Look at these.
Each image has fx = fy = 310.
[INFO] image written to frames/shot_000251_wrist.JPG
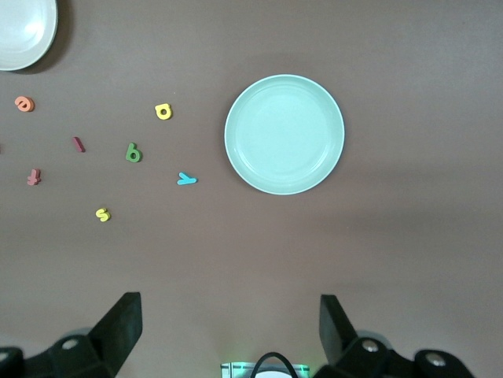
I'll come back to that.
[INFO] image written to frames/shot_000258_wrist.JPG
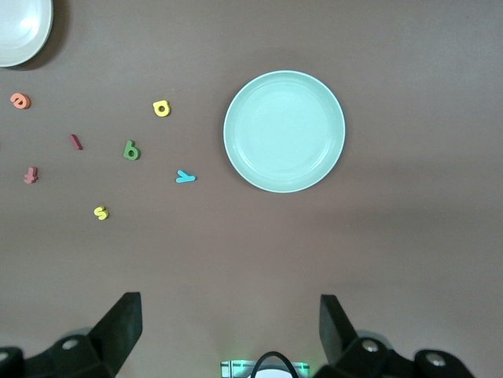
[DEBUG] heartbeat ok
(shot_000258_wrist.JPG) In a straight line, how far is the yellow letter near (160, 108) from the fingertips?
The yellow letter near (160, 108) lies roughly 43 centimeters from the fingertips.
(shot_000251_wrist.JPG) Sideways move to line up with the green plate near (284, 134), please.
Relative to the jaws, the side-to-side position of the green plate near (284, 134) is 7 centimeters to the right.
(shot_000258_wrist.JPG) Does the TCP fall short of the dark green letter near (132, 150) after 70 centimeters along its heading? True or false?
false
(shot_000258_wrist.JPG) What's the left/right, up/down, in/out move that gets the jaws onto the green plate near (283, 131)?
My fingers reach the green plate near (283, 131) once I move 7 centimeters to the right, 12 centimeters up and 37 centimeters forward.
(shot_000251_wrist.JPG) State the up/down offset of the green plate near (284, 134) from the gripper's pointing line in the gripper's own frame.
In the gripper frame, the vertical correction needed to align with the green plate near (284, 134) is 11 centimeters up.
